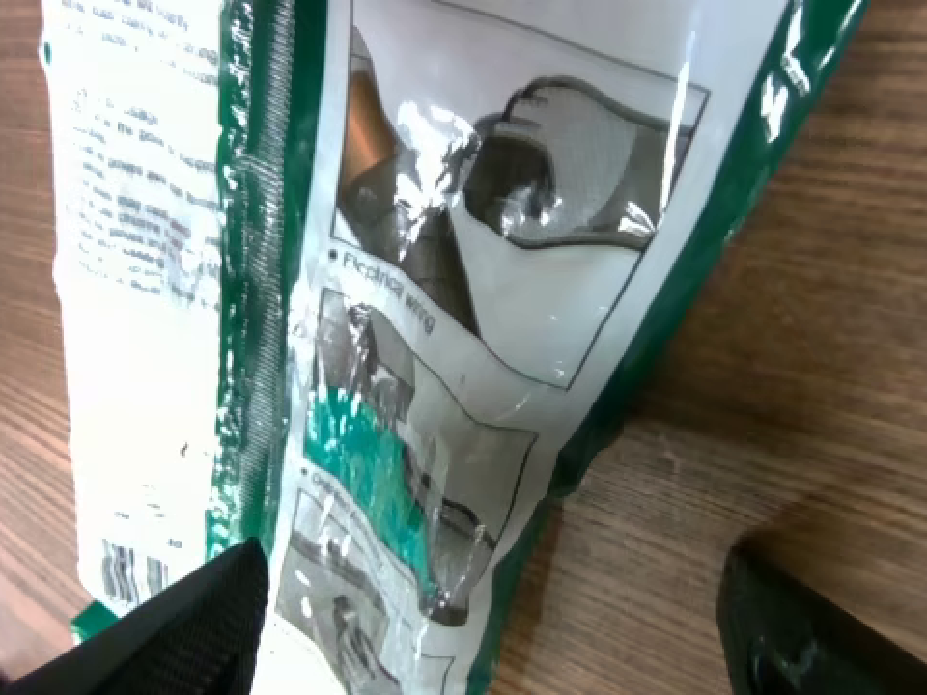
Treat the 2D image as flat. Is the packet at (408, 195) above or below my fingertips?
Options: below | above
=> above
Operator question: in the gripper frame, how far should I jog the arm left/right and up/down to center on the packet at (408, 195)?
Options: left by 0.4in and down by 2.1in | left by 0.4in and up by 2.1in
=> left by 0.4in and up by 2.1in
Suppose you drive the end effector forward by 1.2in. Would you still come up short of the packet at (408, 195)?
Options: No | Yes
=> No
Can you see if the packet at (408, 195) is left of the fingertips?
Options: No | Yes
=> Yes
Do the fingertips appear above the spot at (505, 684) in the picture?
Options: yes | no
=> yes
